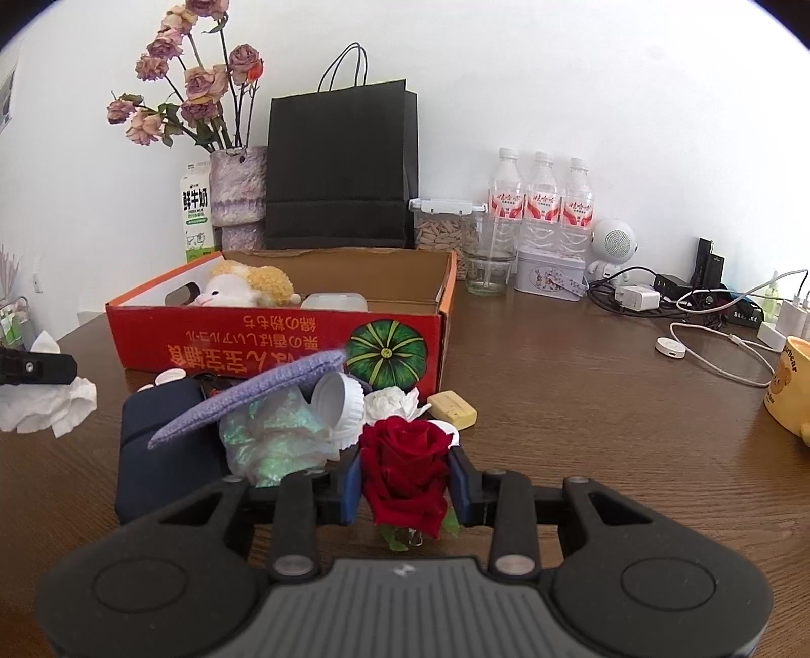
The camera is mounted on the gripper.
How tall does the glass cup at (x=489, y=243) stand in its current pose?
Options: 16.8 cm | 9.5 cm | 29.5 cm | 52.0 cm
9.5 cm
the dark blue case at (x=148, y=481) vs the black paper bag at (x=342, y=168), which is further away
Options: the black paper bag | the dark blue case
the black paper bag
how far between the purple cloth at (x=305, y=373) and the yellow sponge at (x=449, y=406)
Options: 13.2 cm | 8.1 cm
13.2 cm
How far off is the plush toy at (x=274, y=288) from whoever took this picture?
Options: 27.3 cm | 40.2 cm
40.2 cm
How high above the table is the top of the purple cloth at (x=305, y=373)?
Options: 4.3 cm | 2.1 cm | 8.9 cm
8.9 cm
